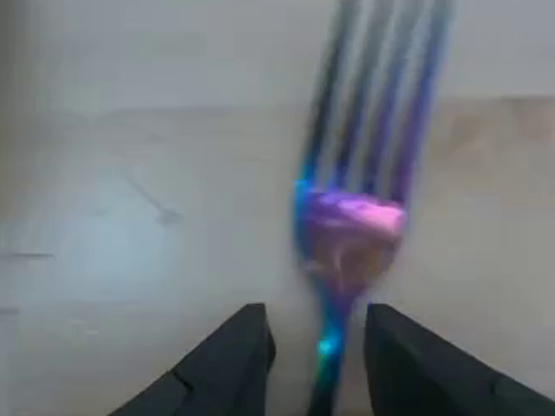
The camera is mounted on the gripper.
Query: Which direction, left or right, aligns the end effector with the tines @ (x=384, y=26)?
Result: Right.
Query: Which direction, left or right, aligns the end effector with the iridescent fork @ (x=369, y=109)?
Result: Right.
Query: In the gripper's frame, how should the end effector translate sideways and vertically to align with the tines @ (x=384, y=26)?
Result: 1.9 cm right; 5.6 cm up.
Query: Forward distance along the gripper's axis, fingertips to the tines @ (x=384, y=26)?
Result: 4.3 cm.
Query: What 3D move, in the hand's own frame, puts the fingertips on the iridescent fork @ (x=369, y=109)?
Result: 1.4 cm right; 3.8 cm up; 2.9 cm forward.
